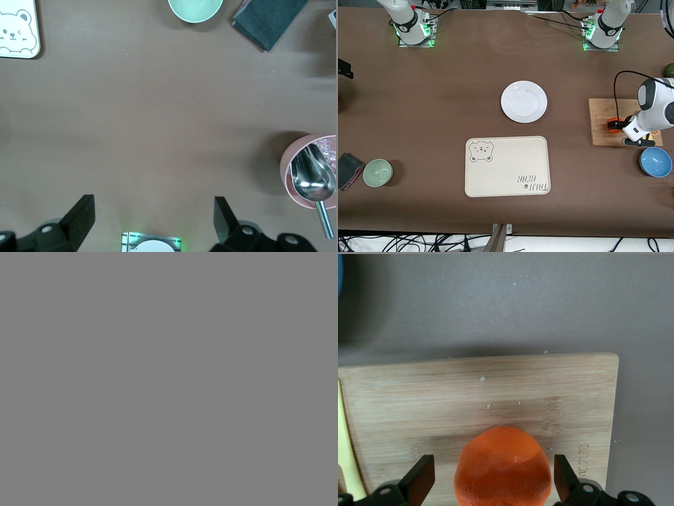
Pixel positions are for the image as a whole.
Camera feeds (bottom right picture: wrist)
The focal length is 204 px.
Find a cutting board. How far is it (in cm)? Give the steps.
Location: (495, 396)
Endpoints: (351, 439), (611, 421)
Apparent span = √((611 - 351)² + (439 - 421)²) = 261 px
True span ≈ 23.1 cm
Depth = focal length × true span / apparent span = 204 × 23.1 / 261 = 18.1 cm
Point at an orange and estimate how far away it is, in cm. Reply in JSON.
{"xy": [503, 466], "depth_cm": 13.4}
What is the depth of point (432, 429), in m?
0.177
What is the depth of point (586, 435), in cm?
18.6
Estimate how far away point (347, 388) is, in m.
0.164
